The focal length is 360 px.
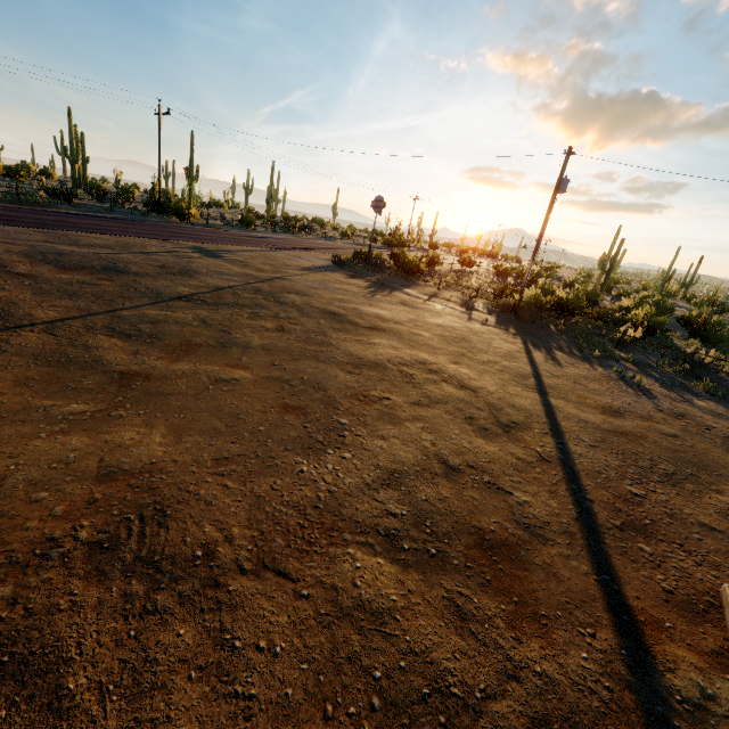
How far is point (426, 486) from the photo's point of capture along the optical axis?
5074 mm

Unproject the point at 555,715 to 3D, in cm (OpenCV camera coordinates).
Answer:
(147, 270, 280)

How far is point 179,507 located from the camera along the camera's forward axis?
394cm

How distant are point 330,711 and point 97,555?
2.42 m

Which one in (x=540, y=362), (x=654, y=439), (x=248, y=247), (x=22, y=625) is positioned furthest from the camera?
(x=248, y=247)

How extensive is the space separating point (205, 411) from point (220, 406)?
0.28m

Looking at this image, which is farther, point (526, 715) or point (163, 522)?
point (163, 522)

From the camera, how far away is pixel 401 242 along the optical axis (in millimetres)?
56688

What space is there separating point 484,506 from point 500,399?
4.03 m

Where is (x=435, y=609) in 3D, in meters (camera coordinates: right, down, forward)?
(0.67, 2.32, 3.44)

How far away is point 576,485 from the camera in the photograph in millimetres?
5812

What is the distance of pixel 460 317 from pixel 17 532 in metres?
15.7

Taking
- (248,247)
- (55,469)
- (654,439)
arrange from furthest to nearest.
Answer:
(248,247) > (654,439) > (55,469)

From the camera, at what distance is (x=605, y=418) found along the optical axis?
8.70 meters

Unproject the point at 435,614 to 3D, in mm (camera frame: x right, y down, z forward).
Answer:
(664, 2332, 3400)

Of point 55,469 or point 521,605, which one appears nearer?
point 521,605

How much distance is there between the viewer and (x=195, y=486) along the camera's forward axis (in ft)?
14.0

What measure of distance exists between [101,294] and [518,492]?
37.1 feet

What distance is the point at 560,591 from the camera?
3.91 metres

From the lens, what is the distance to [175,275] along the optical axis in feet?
43.9

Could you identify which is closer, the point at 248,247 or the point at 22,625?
the point at 22,625

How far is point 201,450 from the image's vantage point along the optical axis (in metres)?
4.93

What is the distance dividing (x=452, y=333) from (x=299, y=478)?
9.89m
